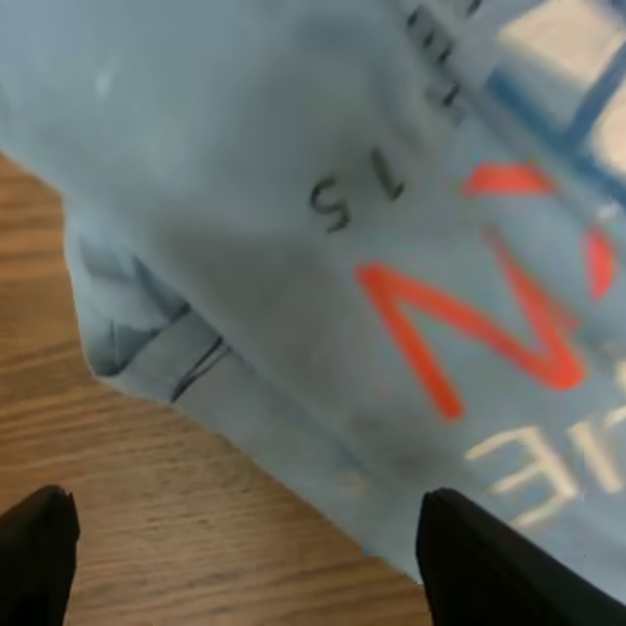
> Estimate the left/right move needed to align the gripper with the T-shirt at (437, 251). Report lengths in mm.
Approximately 56 mm to the right.
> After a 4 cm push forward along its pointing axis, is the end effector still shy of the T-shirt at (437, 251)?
Yes
